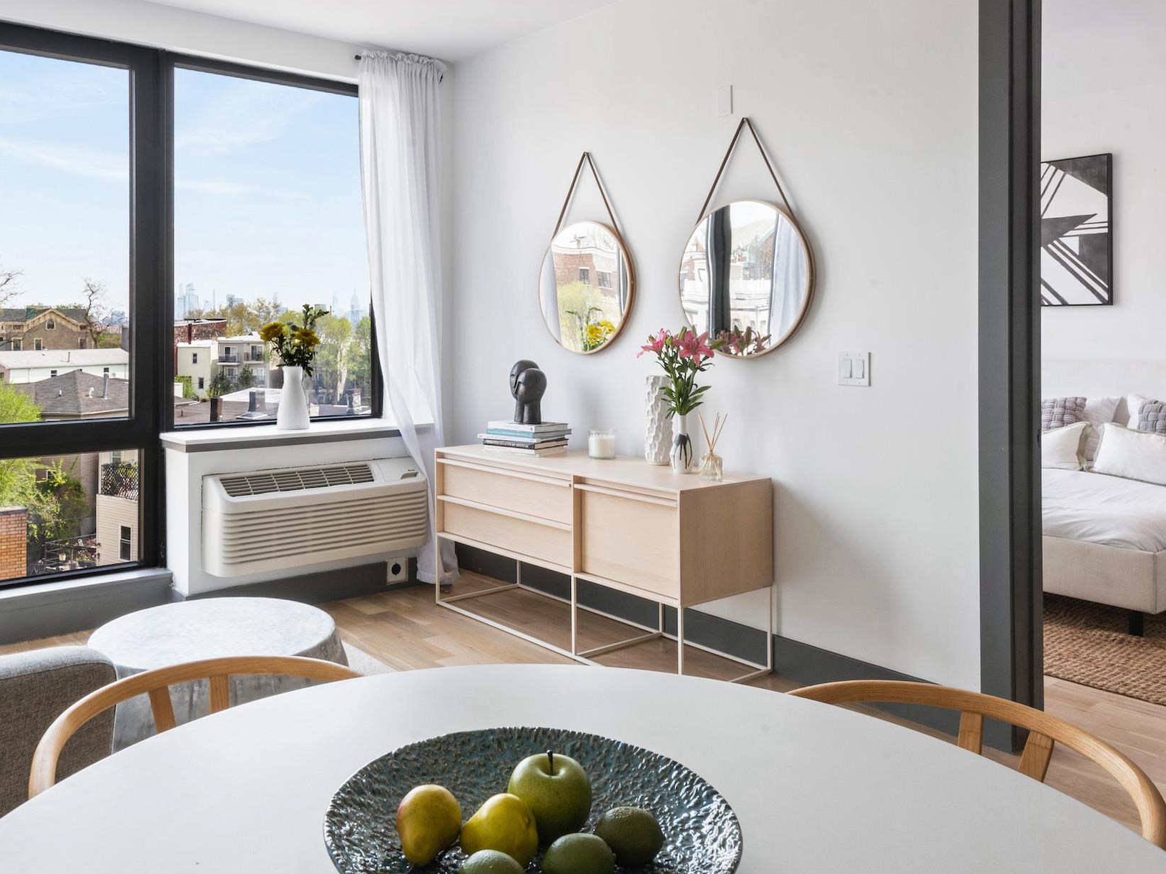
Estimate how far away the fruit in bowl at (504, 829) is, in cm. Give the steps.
Endpoints: (459, 834), (538, 834)
Physical size ≈ 6.7 cm
Apparent size = 538 − 459 = 79 px
Focal length ≈ 1020 px
Distance = focal length × physical size ÷ apparent size = 1020 × 6.7 ÷ 79 = 86.5 cm
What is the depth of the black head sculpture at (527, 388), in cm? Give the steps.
Endpoints: (527, 359), (527, 425)
Physical size ≈ 27.4 cm
Apparent size = 425 − 359 = 66 px
Distance = focal length × physical size ÷ apparent size = 1020 × 27.4 ÷ 66 = 423.5 cm
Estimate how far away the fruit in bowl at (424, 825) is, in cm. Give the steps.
Endpoints: (423, 784), (423, 866)
Physical size ≈ 7.1 cm
Apparent size = 866 − 784 = 82 px
Distance = focal length × physical size ÷ apparent size = 1020 × 7.1 ÷ 82 = 88.3 cm
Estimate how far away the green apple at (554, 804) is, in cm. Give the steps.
Endpoints: (530, 755), (577, 831)
Physical size ≈ 7.9 cm
Apparent size = √((577 − 530)² + (831 − 755)²) = 89 px
Distance = focal length × physical size ÷ apparent size = 1020 × 7.9 ÷ 89 = 90.5 cm
